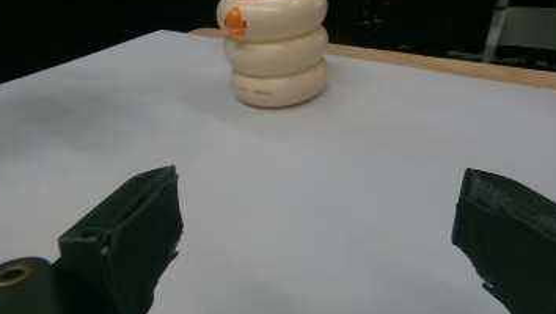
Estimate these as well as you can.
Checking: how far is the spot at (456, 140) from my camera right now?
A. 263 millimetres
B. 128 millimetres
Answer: A.
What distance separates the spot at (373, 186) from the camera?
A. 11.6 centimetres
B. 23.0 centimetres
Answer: B.
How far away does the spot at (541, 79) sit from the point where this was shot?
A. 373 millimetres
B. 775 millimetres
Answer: A.
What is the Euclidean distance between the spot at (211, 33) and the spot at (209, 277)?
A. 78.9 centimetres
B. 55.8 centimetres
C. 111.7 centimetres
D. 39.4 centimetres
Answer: B.
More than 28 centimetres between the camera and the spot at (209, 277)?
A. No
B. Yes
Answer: A.
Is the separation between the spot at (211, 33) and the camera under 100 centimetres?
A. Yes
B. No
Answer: A.
